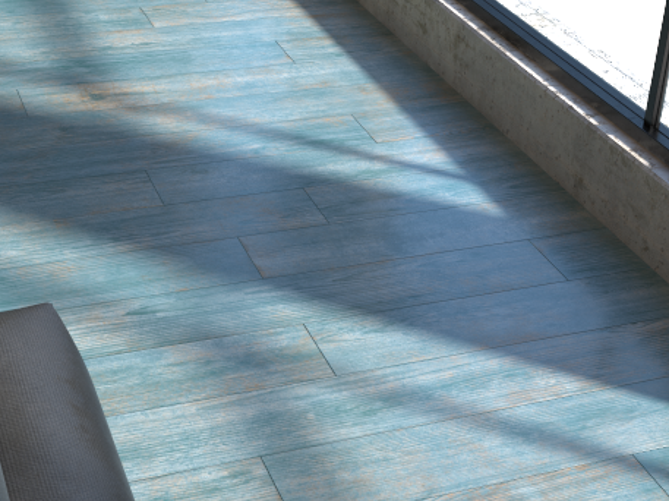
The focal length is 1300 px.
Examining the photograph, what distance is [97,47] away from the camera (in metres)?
3.25

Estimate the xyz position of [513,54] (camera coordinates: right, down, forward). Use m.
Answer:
(0.39, -0.42, 2.86)

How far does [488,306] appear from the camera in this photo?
2265mm

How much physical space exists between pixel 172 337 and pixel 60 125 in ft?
2.89

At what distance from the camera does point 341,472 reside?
1.85 metres

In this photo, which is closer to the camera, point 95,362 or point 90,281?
point 95,362

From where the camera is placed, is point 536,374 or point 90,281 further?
point 90,281

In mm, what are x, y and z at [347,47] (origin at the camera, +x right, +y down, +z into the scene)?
(34, -511, 3328)

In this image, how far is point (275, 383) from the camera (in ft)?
6.69

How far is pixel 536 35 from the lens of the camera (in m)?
2.86

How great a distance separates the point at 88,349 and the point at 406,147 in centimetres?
99

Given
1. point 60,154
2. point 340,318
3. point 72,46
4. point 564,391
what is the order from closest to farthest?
point 564,391 → point 340,318 → point 60,154 → point 72,46

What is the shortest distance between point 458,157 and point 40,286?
0.98 meters

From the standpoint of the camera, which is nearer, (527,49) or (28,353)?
(28,353)

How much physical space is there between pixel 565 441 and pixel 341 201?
0.83m

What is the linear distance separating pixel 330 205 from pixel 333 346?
1.64 ft

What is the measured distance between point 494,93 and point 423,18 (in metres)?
0.40

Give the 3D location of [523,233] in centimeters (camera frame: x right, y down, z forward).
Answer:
(36, -3, 250)

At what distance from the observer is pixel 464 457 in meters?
1.89

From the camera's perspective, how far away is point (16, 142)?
276 cm

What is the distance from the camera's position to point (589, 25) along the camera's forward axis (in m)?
2.65

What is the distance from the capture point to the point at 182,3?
11.7ft

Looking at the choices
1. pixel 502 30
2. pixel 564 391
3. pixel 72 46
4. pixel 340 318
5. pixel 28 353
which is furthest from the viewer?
pixel 72 46
